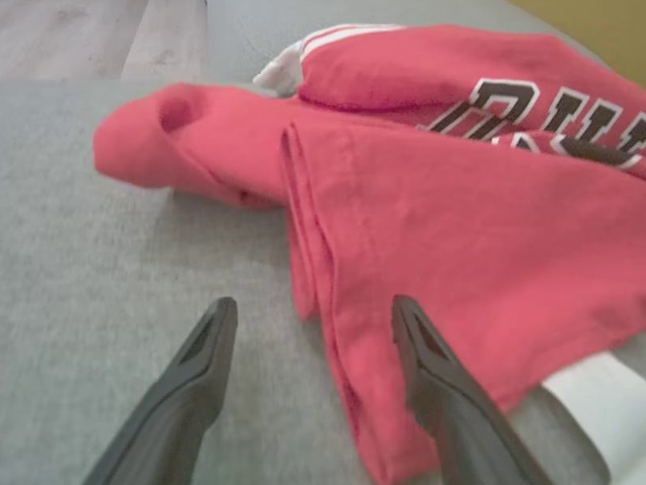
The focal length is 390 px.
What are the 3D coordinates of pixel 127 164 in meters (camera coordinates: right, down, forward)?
(-0.063, -0.025, 0.127)

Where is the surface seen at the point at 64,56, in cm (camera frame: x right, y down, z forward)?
(-77.5, -55.9, 119.0)

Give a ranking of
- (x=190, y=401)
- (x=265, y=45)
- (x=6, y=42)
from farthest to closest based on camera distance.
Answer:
(x=6, y=42), (x=265, y=45), (x=190, y=401)

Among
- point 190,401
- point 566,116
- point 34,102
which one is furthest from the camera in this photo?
point 34,102

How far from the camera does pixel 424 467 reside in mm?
87

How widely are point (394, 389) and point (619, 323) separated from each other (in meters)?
0.08

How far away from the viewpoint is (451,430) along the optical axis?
0.07 m

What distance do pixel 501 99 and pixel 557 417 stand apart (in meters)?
0.13

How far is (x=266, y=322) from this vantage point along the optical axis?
0.12 meters

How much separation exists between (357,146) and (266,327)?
61 millimetres

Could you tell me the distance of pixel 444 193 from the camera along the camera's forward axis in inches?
5.00

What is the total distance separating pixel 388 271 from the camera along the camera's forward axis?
11.2 cm

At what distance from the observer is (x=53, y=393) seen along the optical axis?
0.09m

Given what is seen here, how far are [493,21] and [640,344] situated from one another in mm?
585

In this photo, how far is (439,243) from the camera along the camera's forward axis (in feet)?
0.40

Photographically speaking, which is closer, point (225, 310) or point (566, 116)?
point (225, 310)

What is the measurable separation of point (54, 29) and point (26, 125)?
155.1cm

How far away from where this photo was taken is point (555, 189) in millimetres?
144

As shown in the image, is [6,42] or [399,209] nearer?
[399,209]

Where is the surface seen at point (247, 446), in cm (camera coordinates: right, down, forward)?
(-1.8, 4.9, 9.0)

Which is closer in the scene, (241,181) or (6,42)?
(241,181)

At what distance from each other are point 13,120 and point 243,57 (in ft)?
1.03

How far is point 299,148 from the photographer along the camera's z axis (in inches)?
4.71
